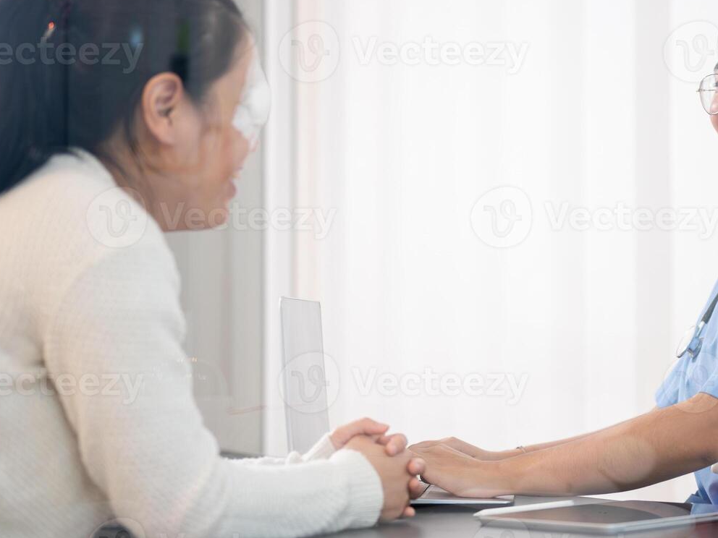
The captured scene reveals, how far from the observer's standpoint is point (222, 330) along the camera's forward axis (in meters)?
3.39

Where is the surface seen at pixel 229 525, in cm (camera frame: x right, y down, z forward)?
(-11, 21, 86)

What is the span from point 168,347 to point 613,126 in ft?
5.57

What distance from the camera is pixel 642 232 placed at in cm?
223

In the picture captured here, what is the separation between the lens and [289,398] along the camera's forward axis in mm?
1305

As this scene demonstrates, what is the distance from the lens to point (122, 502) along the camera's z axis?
32.9 inches

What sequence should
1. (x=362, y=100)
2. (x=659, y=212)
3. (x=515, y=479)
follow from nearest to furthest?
(x=515, y=479), (x=659, y=212), (x=362, y=100)

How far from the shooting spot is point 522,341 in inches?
101

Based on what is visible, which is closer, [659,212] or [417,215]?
[659,212]

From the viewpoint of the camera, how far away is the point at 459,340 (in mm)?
2770

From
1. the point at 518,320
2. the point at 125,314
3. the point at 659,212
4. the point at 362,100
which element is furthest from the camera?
the point at 362,100

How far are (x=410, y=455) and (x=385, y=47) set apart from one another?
2.16m

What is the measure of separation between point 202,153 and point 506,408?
1.74 meters

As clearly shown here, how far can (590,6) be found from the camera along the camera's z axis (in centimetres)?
238

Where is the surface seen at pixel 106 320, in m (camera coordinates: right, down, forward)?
(-0.20, 0.04, 0.83)

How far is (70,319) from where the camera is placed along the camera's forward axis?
2.75 ft

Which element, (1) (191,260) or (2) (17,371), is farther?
(1) (191,260)

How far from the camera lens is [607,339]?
7.63ft

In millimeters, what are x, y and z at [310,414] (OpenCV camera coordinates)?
(-60, 185, 1282)

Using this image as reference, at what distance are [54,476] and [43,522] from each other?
0.04m

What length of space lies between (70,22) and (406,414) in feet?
7.06

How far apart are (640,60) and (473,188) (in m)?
0.62

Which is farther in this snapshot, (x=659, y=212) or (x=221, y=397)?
(x=221, y=397)
